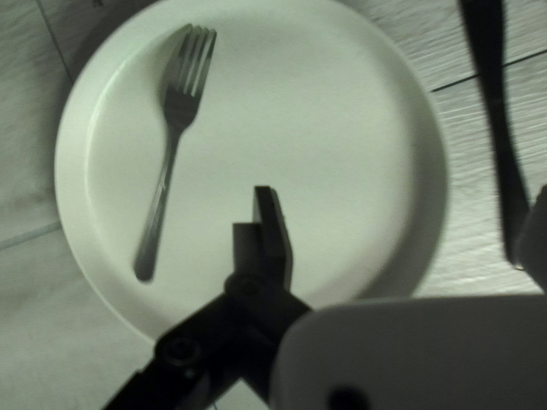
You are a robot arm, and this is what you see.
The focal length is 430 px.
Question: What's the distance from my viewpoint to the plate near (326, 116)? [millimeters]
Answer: Around 283 mm.

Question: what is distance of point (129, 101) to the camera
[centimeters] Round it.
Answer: Around 29 cm.

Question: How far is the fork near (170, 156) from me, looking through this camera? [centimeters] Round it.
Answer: Around 29 cm.

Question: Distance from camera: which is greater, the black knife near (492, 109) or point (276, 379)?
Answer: The black knife near (492, 109).

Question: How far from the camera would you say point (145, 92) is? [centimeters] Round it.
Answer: Around 28 cm.

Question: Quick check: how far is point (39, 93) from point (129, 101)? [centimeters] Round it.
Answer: Around 7 cm.

